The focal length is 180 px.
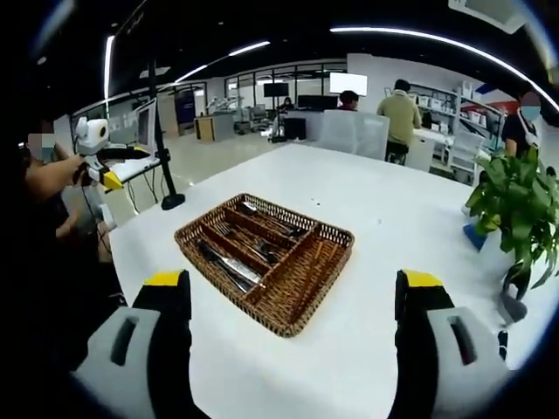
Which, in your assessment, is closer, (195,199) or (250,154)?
(195,199)

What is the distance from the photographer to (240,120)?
5.422m

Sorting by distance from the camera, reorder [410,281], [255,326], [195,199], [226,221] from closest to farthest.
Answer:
1. [410,281]
2. [255,326]
3. [226,221]
4. [195,199]

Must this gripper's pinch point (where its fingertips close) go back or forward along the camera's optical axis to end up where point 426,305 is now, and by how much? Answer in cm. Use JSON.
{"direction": "back", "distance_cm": 7.2}

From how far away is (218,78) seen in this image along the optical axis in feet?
17.941

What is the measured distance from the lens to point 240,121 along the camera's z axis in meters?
5.347

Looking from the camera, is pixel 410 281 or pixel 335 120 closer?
pixel 410 281

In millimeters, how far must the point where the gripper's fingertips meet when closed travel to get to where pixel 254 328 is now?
219

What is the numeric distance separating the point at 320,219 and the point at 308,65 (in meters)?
6.134

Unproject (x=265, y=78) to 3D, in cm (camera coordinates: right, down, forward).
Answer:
(-79.4, -400.1, 539.3)

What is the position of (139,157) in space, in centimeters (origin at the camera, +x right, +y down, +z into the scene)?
(-36.2, -9.0, 33.2)

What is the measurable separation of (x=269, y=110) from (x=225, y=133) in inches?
63.77

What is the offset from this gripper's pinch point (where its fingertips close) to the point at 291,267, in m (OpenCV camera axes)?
(-0.007, 0.095, 0.235)

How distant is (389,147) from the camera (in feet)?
6.561

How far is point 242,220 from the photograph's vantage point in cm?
46.7

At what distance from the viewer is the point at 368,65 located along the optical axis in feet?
13.404

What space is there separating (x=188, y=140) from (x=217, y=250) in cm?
621.3

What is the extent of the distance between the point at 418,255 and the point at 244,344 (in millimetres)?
427

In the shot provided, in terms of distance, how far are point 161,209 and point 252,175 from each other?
0.411m

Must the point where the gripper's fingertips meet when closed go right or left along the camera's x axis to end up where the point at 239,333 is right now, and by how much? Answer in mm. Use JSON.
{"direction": "left", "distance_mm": 94}

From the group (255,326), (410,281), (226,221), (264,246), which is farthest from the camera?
(226,221)

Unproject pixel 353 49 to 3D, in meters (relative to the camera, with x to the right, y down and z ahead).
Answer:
(1.859, -4.233, 3.887)

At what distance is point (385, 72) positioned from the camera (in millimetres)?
3896

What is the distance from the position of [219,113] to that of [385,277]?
18.159 ft

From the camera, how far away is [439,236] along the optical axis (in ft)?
1.309

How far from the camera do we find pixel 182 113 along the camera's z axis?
5209 millimetres

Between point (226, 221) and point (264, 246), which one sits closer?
point (264, 246)
